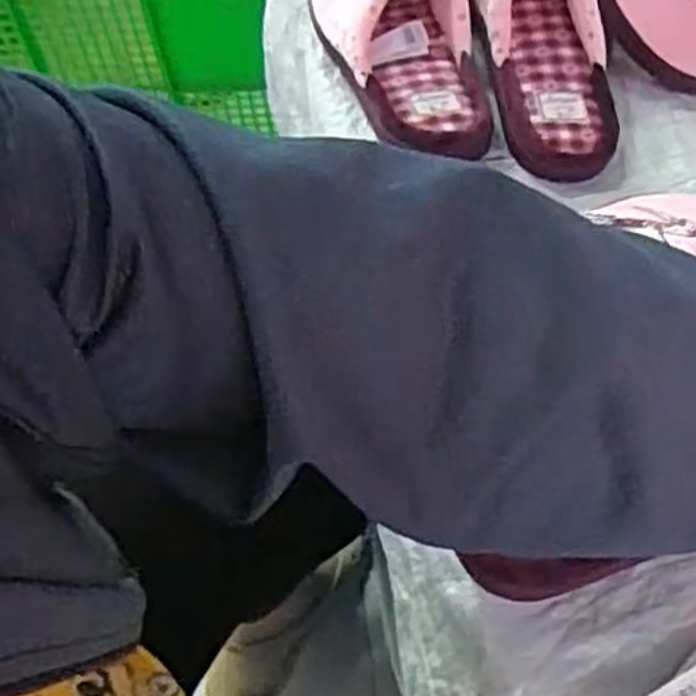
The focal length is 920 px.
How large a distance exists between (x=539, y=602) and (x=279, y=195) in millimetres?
248

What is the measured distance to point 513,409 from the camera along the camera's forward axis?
280mm

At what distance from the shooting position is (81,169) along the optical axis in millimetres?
224

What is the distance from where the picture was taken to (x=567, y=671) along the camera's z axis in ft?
1.276

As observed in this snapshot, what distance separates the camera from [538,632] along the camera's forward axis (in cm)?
40.2

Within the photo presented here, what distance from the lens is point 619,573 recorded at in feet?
1.370

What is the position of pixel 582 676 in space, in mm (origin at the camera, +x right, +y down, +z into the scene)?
(101, 140, 387)

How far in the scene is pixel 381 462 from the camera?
260 mm

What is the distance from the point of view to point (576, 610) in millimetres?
407

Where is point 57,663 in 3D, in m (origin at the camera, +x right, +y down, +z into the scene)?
(-0.076, 0.085, 0.271)

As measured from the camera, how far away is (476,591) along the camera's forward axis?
1.375ft

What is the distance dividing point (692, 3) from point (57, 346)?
0.518m

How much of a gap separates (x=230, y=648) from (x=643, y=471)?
0.629m

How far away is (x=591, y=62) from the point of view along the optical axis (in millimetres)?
599

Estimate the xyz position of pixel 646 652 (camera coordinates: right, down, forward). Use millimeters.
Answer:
(131, 133, 392)

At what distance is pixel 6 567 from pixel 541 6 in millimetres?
512

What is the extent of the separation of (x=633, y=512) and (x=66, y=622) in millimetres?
172
